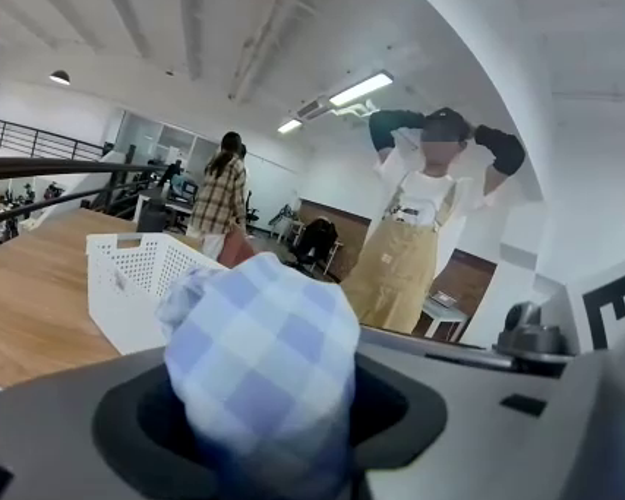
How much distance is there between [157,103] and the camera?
4.01 meters

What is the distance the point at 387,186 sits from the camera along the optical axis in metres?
0.94

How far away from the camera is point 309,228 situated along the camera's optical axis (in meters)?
3.58

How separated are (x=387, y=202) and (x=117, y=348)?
3.393 ft

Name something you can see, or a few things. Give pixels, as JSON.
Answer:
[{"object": "basket", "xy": [133, 281]}]

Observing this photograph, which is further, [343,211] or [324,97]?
[343,211]

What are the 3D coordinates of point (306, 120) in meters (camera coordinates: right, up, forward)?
(-0.047, 2.616, 4.078)

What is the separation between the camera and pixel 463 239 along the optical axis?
8.944 ft

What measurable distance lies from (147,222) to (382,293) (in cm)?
109.5

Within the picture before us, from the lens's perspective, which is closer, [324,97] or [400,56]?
[400,56]

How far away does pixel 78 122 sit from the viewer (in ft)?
9.85

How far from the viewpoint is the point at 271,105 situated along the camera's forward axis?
5.04 meters

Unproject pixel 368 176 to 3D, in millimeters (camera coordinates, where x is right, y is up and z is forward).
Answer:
(1179, 1510, 4464)

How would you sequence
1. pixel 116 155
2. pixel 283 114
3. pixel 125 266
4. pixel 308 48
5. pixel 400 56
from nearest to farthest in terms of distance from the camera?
pixel 125 266
pixel 400 56
pixel 308 48
pixel 116 155
pixel 283 114

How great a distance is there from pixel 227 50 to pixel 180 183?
3.03 meters

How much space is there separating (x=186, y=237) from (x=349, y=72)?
3472 mm

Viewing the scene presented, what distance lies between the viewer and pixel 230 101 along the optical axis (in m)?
4.98

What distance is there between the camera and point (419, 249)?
2.733ft
